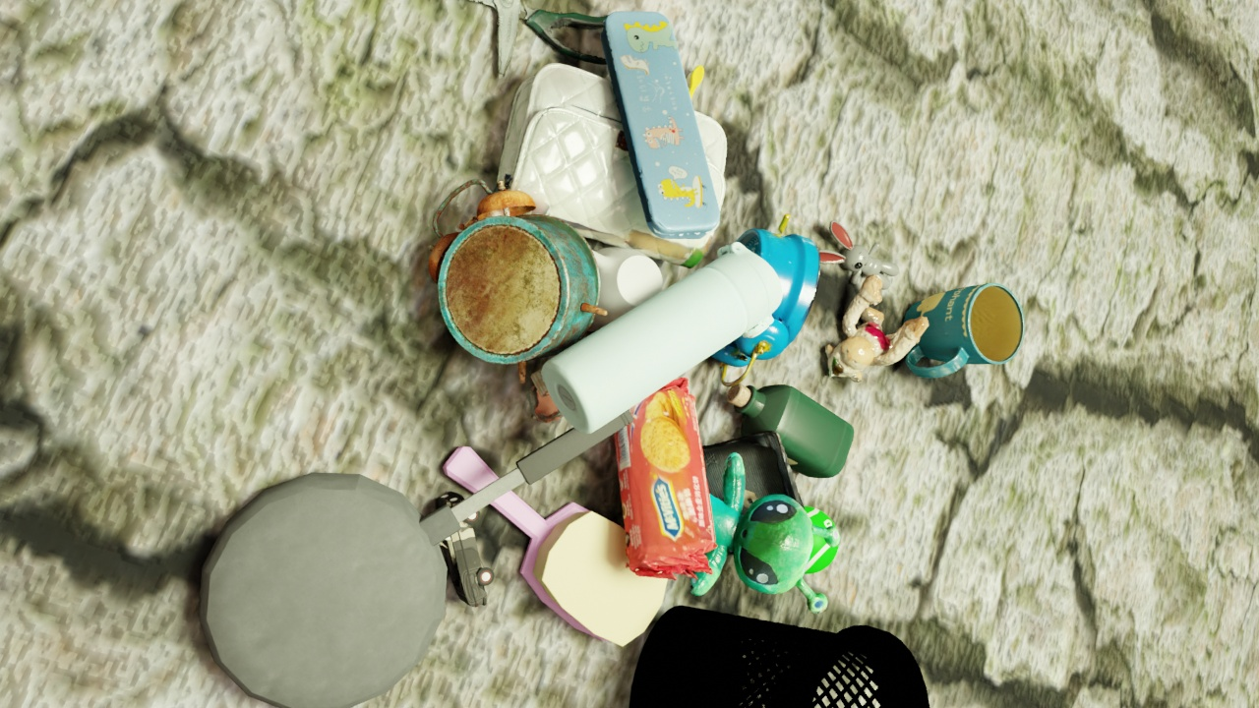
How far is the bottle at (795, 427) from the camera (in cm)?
87.6
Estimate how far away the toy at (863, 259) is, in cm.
94.9
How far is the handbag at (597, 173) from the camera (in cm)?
78.6
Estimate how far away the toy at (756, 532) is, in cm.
81.0
